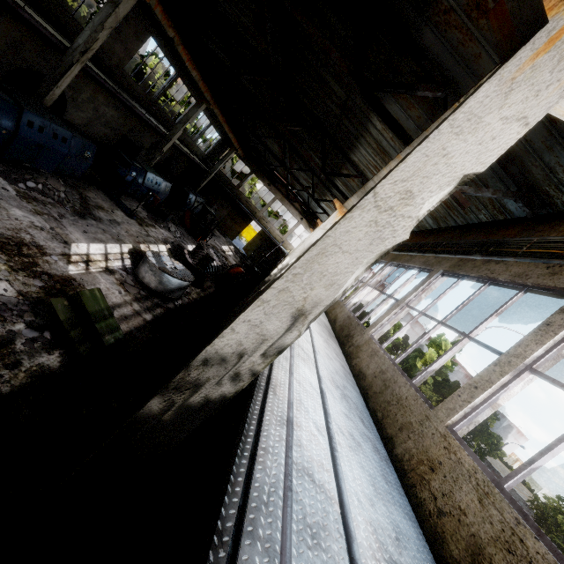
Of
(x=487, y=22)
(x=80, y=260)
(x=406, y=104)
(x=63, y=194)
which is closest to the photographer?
(x=487, y=22)

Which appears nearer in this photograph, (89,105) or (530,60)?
(530,60)

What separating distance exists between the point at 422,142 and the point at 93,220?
42.2 ft

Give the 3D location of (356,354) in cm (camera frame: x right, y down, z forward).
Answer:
(197, 192, 745)

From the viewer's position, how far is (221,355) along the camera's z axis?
238 centimetres

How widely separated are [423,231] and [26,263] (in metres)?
13.1

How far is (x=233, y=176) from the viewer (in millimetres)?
36406

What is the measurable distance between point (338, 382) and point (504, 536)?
9.37 feet

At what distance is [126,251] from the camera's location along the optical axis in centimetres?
1170

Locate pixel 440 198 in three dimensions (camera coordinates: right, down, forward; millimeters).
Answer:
(1285, -677, 2291)

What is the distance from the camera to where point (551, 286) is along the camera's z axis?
14.4 feet

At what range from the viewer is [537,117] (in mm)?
2045

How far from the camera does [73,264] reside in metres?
8.48

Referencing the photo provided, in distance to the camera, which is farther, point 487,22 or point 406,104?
point 406,104

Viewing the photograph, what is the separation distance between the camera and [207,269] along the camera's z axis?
1445 cm

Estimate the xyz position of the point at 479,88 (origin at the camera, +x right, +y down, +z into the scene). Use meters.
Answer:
(1.43, -1.40, 2.04)

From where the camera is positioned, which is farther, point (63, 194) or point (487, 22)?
point (63, 194)

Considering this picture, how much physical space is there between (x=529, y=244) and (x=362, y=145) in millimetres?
7020

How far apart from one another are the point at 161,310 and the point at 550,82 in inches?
427

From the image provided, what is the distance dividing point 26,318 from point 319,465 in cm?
685

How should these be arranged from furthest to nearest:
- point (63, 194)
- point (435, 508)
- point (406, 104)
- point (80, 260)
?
point (63, 194) > point (80, 260) > point (406, 104) > point (435, 508)

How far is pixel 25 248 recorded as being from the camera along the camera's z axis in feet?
24.6

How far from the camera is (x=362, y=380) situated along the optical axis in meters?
6.26
